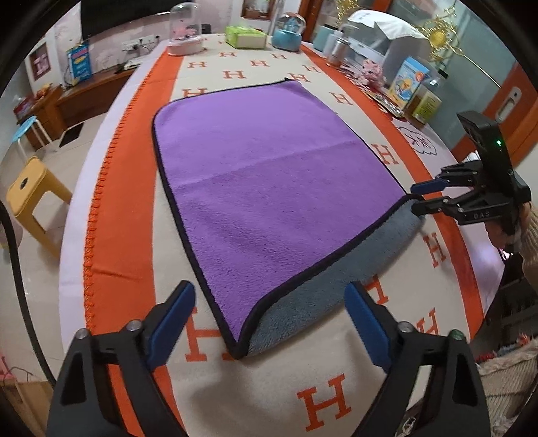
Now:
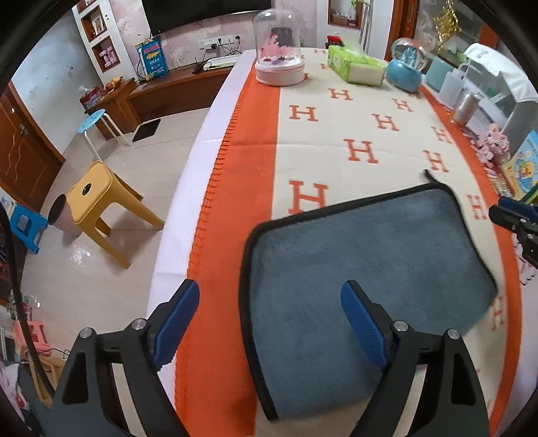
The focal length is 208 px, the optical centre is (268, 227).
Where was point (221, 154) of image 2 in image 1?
[140, 88]
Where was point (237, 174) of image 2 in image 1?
[150, 93]
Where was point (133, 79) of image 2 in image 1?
[60, 85]
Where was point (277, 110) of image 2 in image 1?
[179, 66]
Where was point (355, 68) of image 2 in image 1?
[241, 37]
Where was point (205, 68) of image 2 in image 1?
[126, 67]
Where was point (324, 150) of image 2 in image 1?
[207, 76]
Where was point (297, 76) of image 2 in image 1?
[197, 47]
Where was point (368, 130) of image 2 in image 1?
[243, 67]
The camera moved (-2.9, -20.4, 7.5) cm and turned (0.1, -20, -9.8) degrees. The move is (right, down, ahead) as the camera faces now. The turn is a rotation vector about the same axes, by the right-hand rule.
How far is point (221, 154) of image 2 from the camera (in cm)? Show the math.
Match in image 1: (140, 88)
Lens distortion: too large to triangulate
Depth by eye ≈ 26.6 cm
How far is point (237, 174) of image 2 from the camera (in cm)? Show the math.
Match in image 1: (150, 93)
Lens distortion: too large to triangulate
Depth by eye ≈ 24.7 cm
